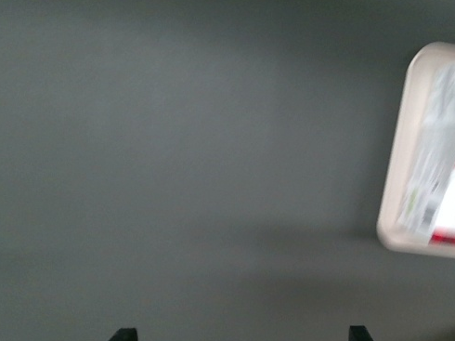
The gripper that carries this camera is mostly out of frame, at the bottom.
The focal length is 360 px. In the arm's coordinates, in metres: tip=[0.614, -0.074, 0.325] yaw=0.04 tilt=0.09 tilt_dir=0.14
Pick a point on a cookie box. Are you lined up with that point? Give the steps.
Cookie box: pixel (449, 146)
Spot straight below the gripper: (235, 216)
Gap right in the image ≈ 0.245 m
Gap up in the image ≈ 0.087 m
Image right, in the arm's axes = (cos(yaw), sin(yaw)) = (cos(0.04), sin(0.04)) = (0.999, 0.040)
Image up, in the arm's axes = (-sin(yaw), cos(yaw)) = (-0.040, 0.999)
Move = gap right * image right + gap up * image up = 0.245 * (0.999, 0.040) + 0.087 * (-0.040, 0.999) = (0.241, 0.097) m
Target = tip + move = (0.614, -0.074) + (0.241, 0.097) = (0.855, 0.023) m
Distance to move = sqrt(0.241^2 + 0.097^2) = 0.260 m
Lined up (within 0.02 m)? 0.260 >= 0.02, so no
